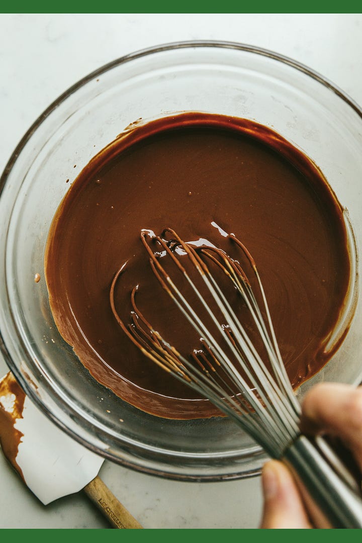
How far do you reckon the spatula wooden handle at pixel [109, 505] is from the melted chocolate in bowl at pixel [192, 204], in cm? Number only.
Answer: 17.9
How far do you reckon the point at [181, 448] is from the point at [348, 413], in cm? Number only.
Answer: 11.9
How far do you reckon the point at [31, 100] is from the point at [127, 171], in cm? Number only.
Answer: 7.5
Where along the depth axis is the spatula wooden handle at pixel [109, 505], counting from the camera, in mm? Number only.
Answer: 391
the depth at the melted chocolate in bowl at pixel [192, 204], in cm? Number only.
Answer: 39.3
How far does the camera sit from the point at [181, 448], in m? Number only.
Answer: 0.385
